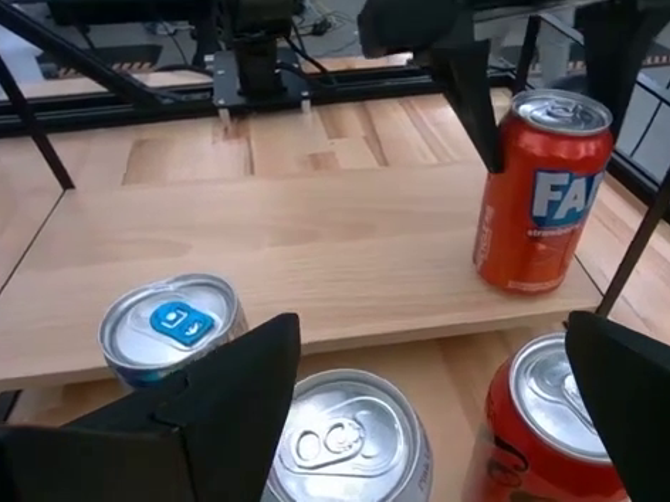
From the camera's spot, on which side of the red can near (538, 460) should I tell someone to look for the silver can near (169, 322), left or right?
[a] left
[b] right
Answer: a
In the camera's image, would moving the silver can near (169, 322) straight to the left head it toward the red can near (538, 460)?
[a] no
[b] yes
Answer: a
